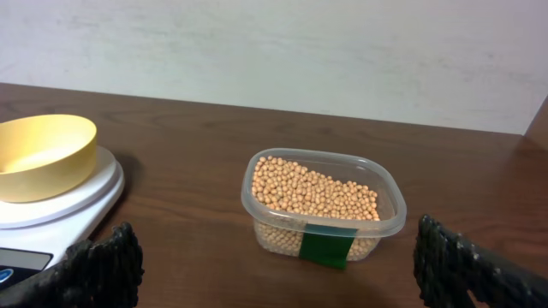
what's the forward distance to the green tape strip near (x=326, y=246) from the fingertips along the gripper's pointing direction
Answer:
Approximately 13.3 cm
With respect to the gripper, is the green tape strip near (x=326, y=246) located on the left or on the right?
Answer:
Right
